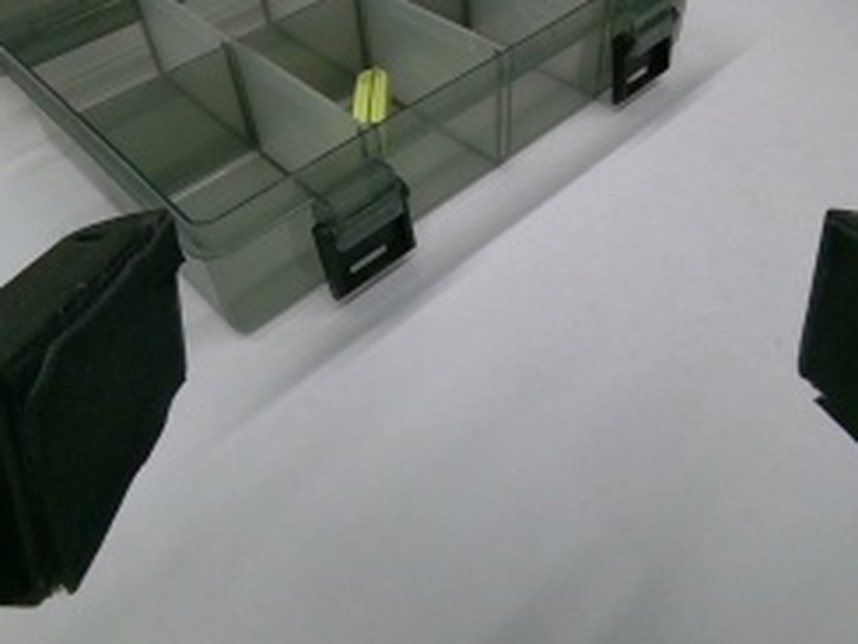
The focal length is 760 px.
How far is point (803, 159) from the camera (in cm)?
23.2
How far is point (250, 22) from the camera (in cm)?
29.8
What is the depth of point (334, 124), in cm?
19.7
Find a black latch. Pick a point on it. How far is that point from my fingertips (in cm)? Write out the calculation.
Where the fingertips would meet: at (510, 292), depth ~ 11.2 cm
Black latch: at (362, 232), depth ~ 18.6 cm
Ahead = object depth - fingertip depth = 18.6 - 11.2 = 7.4 cm
Right of the fingertips ~ -2.9 cm
Down from the fingertips ~ -1.0 cm
Straight-line distance = sqrt(ahead**2 + right**2 + down**2) = sqrt(7.4**2 + (-2.9)**2 + (-1.0)**2) = 8.0 cm
